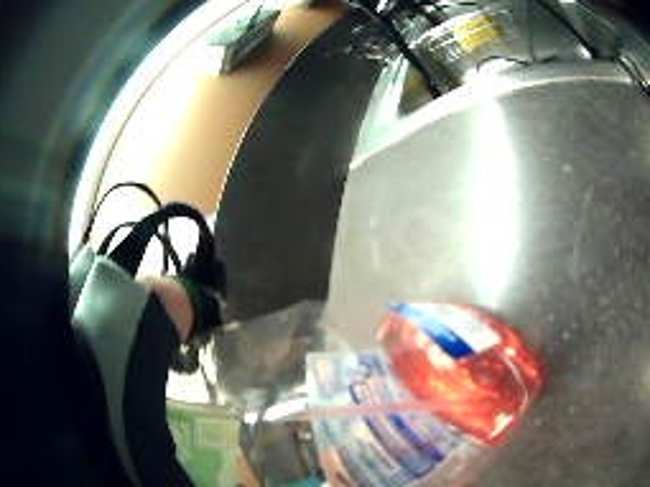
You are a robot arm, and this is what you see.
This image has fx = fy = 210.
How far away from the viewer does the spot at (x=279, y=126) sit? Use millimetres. about 362 mm
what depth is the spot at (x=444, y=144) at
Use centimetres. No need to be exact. about 18 cm
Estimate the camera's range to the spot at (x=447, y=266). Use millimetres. about 151 mm
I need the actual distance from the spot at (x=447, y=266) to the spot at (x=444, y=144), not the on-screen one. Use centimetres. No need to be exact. about 13 cm
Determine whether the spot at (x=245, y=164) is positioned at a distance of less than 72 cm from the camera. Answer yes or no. yes
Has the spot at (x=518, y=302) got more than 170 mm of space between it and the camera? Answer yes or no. no
